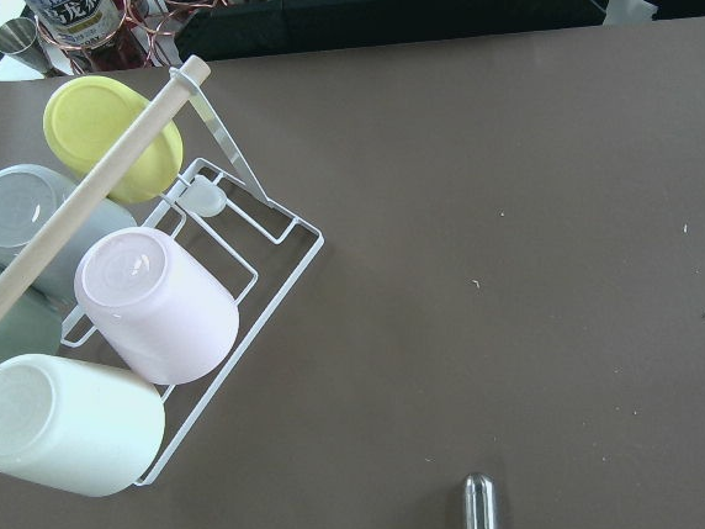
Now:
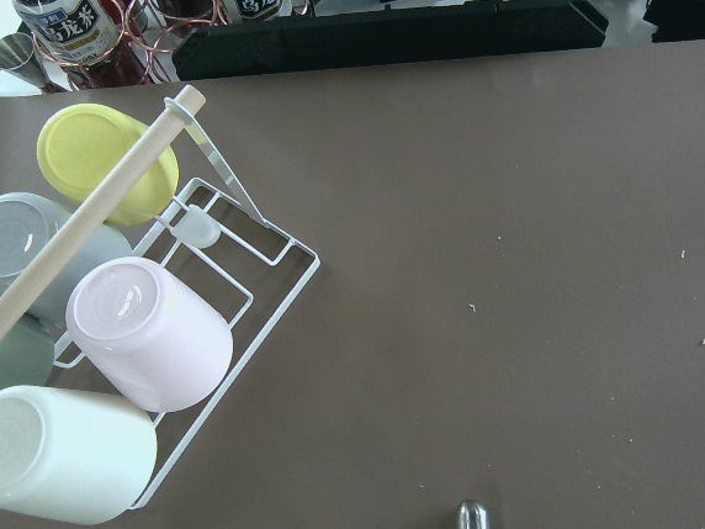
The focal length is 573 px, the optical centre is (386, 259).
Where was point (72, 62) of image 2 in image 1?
[74, 45]
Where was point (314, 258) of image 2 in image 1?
[318, 236]
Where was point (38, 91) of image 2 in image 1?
[41, 76]
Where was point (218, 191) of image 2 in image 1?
[222, 171]
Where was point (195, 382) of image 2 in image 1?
[202, 354]
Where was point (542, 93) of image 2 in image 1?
[544, 71]
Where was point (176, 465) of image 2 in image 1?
[184, 441]
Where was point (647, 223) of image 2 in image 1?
[650, 199]
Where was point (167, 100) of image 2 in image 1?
[172, 70]
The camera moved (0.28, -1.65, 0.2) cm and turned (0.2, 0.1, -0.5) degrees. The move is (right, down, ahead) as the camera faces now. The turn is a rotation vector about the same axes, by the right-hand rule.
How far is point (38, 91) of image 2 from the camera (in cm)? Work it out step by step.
Match in image 1: (41, 76)
Lens distortion: small
With the camera's turn undone = (41, 76) rotated by (-0.2, -0.1, 0.5) degrees = (42, 75)
Shift in y = 75 - 91 = -16 px
Pixels from centre = 75 - 259 = -184 px
Depth = (focal length * move down - pixels from centre * move ahead) / shift = (573 * (-1.65) - (-184) * 0.2) / (-16) = (-945.45 - (-36.8)) / (-16) = -908.65 / (-16) = 56.8 cm
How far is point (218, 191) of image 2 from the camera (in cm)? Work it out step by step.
Match in image 1: (222, 171)
Lens distortion: small
With the camera's turn undone = (222, 171) rotated by (-0.2, -0.1, 0.5) degrees = (222, 172)
Shift in y = 172 - 191 = -19 px
Pixels from centre = 172 - 259 = -87 px
Depth = (focal length * move down - pixels from centre * move ahead) / shift = (573 * (-1.65) - (-87) * 0.2) / (-19) = (-945.45 - (-17.4)) / (-19) = -928.05 / (-19) = 48.8 cm
